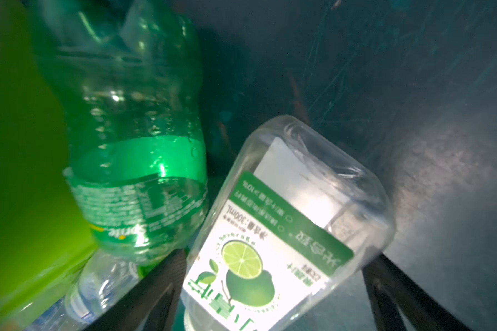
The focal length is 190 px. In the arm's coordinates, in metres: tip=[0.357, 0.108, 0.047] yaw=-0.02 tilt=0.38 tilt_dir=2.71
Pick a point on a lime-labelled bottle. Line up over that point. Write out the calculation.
Lime-labelled bottle: at (299, 223)
Spot straight below the gripper: (265, 258)
Error right in the picture ≈ 0.016 m
Error up in the picture ≈ 0.027 m
Picture right, in the arm's axes = (cos(yaw), sin(yaw)) = (cos(-0.02), sin(-0.02)) = (1.000, -0.020)
Picture up, in the arm's axes = (-sin(yaw), cos(yaw)) = (0.020, 1.000)
Move = error right × picture right + error up × picture up = 0.016 × (1.000, -0.020) + 0.027 × (0.020, 1.000) = (0.017, 0.027) m
New position = tip + move = (0.357, 0.108) + (0.017, 0.027) = (0.374, 0.135) m
Distance to move = √(0.017² + 0.027²) = 0.032 m
Lined up to begin with (within 0.02 m)? 0.032 ≥ 0.02, so no
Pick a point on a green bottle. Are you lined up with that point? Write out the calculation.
Green bottle: at (117, 56)
Spot straight below the gripper: (265, 258)
Error right in the picture ≈ -0.055 m
Error up in the picture ≈ 0.088 m
Picture right, in the arm's axes = (cos(yaw), sin(yaw)) = (cos(-0.02), sin(-0.02)) = (1.000, -0.020)
Picture up, in the arm's axes = (-sin(yaw), cos(yaw)) = (0.020, 1.000)
Move = error right × picture right + error up × picture up = -0.055 × (1.000, -0.020) + 0.088 × (0.020, 1.000) = (-0.053, 0.089) m
New position = tip + move = (0.357, 0.108) + (-0.053, 0.089) = (0.304, 0.197) m
Distance to move = √((-0.053)² + 0.089²) = 0.104 m
Lined up (within 0.02 m)? 0.104 ≥ 0.02, so no
